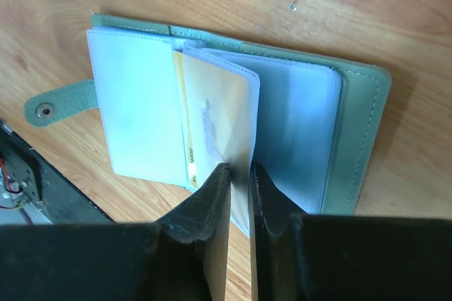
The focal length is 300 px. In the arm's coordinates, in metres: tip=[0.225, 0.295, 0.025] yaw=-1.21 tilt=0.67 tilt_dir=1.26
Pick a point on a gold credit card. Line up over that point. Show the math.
Gold credit card: at (215, 118)
Spot straight below the gripper: (241, 156)
Error right in the picture ≈ -0.006 m
Error up in the picture ≈ 0.027 m
Picture right, in the arm's axes = (cos(yaw), sin(yaw)) = (cos(-1.21), sin(-1.21)) = (0.353, -0.936)
Picture up, in the arm's axes = (-sin(yaw), cos(yaw)) = (0.936, 0.353)
Move = error right · picture right + error up · picture up = -0.006 · (0.353, -0.936) + 0.027 · (0.936, 0.353) = (0.023, 0.015) m
Goal = tip + move = (0.225, 0.295) + (0.023, 0.015) = (0.248, 0.310) m
Length of the move = √(0.023² + 0.015²) = 0.027 m
Lined up to begin with (within 0.02 m)? 0.027 ≥ 0.02, so no
